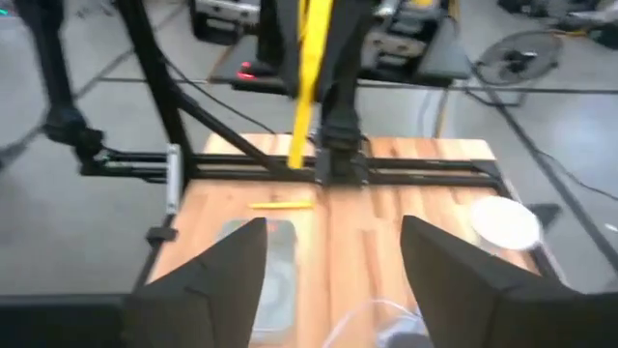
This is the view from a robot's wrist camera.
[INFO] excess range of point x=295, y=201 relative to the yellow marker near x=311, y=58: 52.0 centimetres
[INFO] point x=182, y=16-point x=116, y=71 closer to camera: Point x=116, y=71
